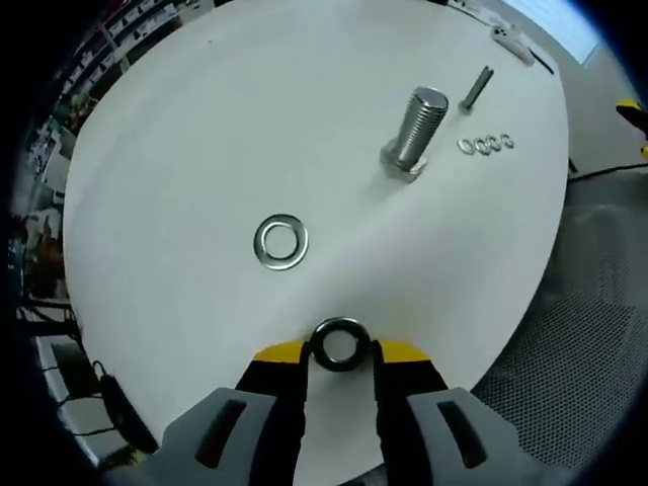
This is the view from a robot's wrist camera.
Prompt: For this image, determine the depth of the surface at (x=386, y=148). A rough figure will do. Reply in plain English.
Response: The depth of the surface at (x=386, y=148) is 15 cm.

Prompt: For this image, determine the depth of the surface at (x=295, y=114). A rough figure will do. Reply in plain English.
Response: The depth of the surface at (x=295, y=114) is 15 cm.

Prompt: For this image, determine the depth of the surface at (x=310, y=404). A rough figure will do. Reply in plain English.
Response: The depth of the surface at (x=310, y=404) is 12 cm.

Prompt: For this image, determine the depth of the surface at (x=389, y=318). A rough figure will do. Reply in plain English.
Response: The depth of the surface at (x=389, y=318) is 13 cm.

